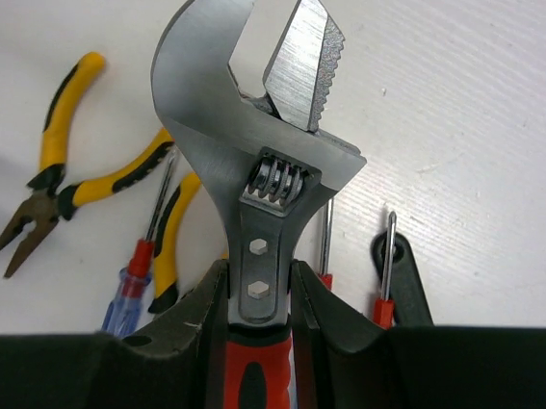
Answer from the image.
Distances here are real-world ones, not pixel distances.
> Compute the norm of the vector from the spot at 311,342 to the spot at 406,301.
18.1 centimeters
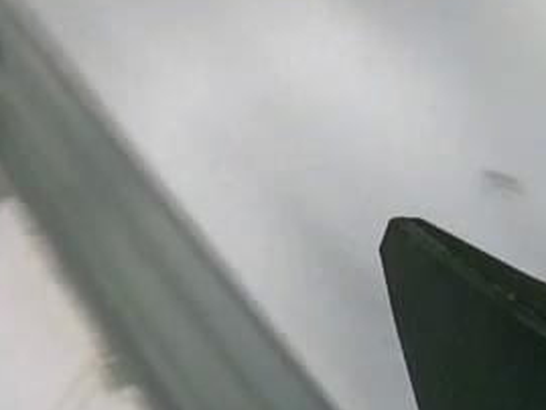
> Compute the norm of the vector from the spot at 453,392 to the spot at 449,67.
23.3 centimeters
